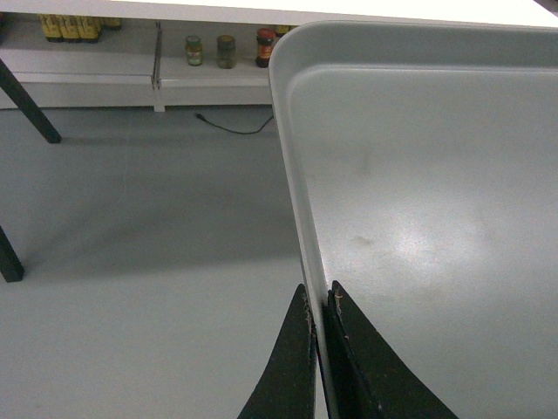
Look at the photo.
Give the depth of the surface at (537, 190) relative to the camera.

13.7 centimetres

Measure the straight-line distance from the surface at (283, 139) to the surface at (436, 337).

7.8 centimetres

Checking: how far is the surface at (399, 262) from my camera right now?

11.2 centimetres

What is the distance between the camera and the surface at (496, 306)?

10.9 centimetres

Which one is less deep in the scene, the surface at (436, 337) or the surface at (370, 189)?

The surface at (436, 337)

Roughly how far is the surface at (370, 189) from the surface at (537, 190) in the actual scene?

7.0 centimetres

From this vantage point, how far off is the surface at (434, 191)?

12.9 centimetres

